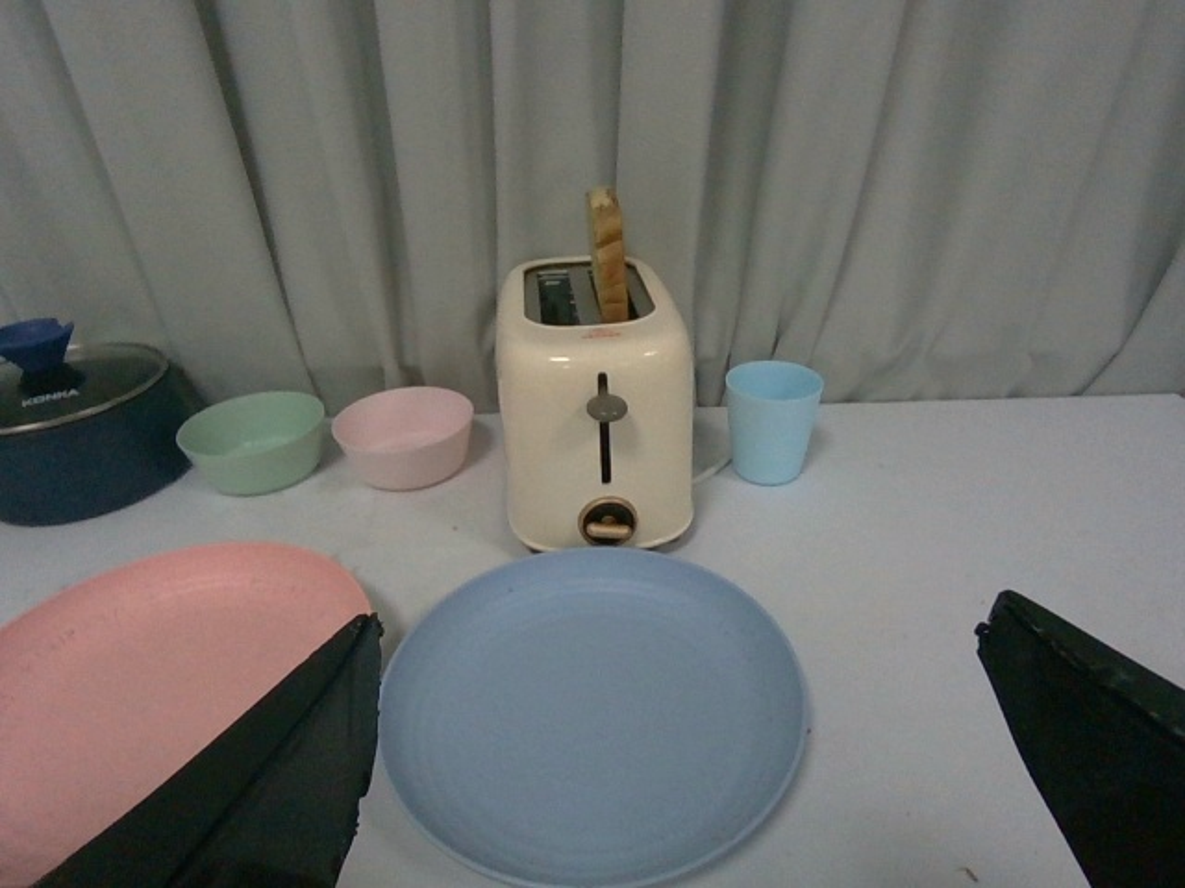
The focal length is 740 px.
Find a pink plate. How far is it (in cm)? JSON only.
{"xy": [141, 661], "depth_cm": 44.6}
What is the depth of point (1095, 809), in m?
0.08
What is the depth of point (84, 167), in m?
0.58
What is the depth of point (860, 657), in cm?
44.3
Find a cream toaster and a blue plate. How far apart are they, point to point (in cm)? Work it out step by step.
Cream toaster: pixel (595, 396), depth ~ 45.9 cm
Blue plate: pixel (595, 711), depth ~ 40.7 cm
Gap in the image plane ~ 17.8 cm
Depth gap = 45.9 - 40.7 = 5.2 cm
Total distance = sqrt(gap in the image plane**2 + depth gap**2) = sqrt(17.8**2 + 5.2**2) = 18.5 cm
